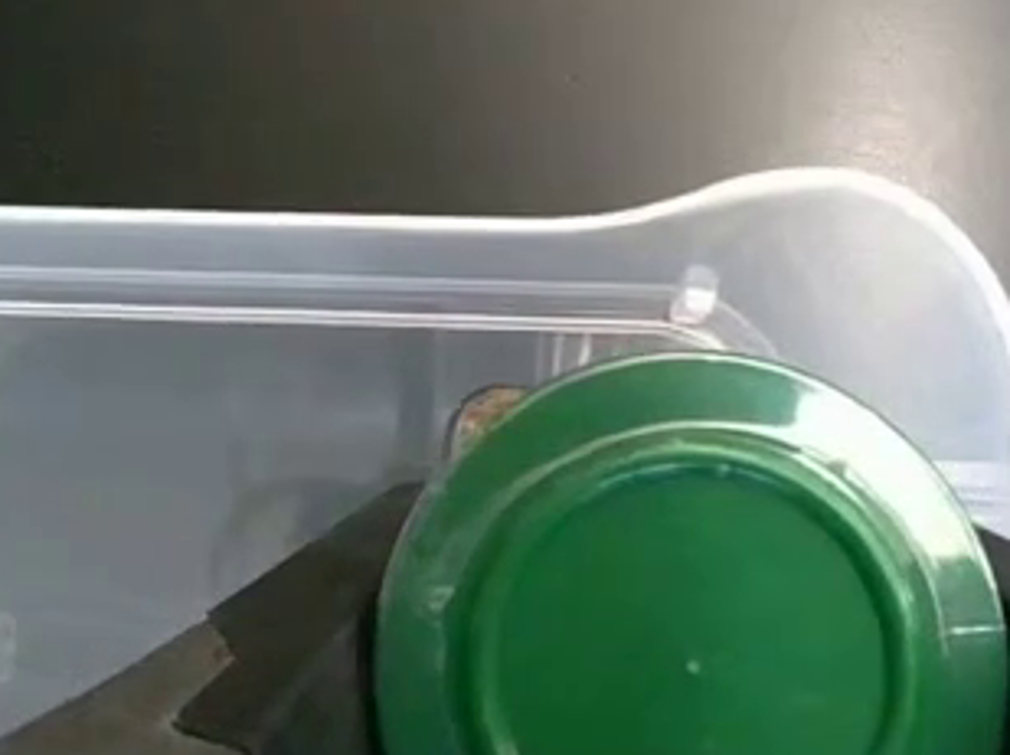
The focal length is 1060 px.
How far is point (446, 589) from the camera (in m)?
0.08
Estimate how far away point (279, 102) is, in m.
0.19
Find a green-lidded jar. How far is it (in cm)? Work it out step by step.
Pixel: (688, 635)
Endpoints: (374, 640), (1008, 640)
Size in pixels = 1008 − 374 = 634 px
True size ≈ 4.5 cm
Distance = focal length × true size / size in pixels = 1060 × 4.5 / 634 = 7.5 cm
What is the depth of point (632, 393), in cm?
7.8
